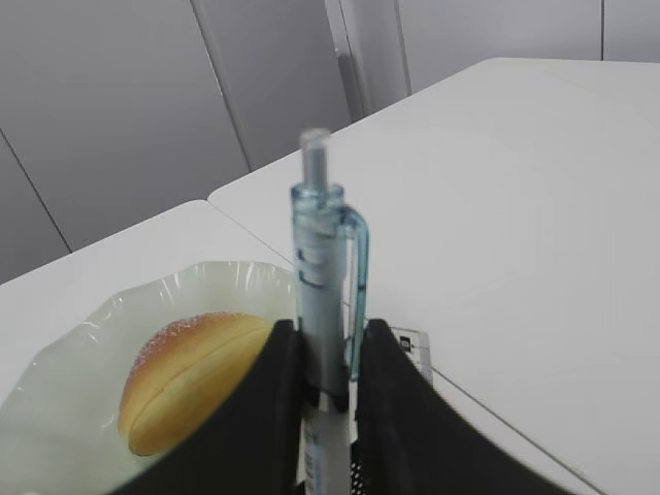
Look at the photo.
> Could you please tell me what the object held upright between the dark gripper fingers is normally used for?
It looks like a pen, which is normally used for writing.
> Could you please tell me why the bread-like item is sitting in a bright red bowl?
The bowl is actually a pale, whitish colour rather than bright red.
> By how much does the camera's distance to the point at <542, 451> exceed its distance to the pen @ <321, 267>?
I'd say 17.8 cm.
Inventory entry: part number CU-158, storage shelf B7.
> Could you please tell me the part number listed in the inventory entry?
The part number listed is CU-158.
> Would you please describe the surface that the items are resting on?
The items are resting on a plain, white, smooth surface that looks like a tabletop.
> Distance from the point at <437, 29> to the point at <169, 403>?
The distance is about 98.9 cm.
